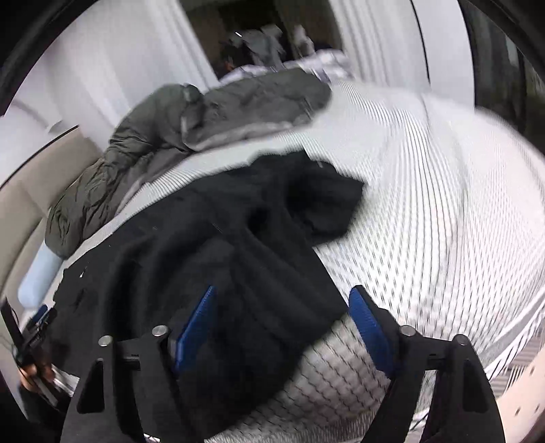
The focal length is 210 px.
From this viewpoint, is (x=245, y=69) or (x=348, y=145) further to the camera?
(x=245, y=69)

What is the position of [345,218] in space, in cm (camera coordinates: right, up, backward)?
(7.1, 1.2, -21.0)

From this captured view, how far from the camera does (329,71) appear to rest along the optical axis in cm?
106.4

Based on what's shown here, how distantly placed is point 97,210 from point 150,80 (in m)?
1.55

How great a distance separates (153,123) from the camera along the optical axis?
697mm

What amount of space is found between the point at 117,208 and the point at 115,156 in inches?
10.62

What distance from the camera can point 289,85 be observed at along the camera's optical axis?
0.77m

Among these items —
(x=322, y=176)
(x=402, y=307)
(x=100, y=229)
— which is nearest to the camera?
(x=402, y=307)

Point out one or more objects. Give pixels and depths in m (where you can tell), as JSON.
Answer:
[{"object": "black pants", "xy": [218, 245]}, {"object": "mattress", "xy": [426, 211], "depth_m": 0.215}]

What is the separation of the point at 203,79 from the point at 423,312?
2.14 m

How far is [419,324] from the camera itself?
0.446 feet

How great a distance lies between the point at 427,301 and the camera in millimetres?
148

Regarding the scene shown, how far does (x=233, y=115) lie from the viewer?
0.70m

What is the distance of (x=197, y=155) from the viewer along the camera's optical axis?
27.48 inches

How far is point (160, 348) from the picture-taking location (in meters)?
0.06

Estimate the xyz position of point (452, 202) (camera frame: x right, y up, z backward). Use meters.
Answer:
(0.234, 0.037, -0.205)

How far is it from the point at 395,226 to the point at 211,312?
21.5 cm

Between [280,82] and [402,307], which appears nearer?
[402,307]
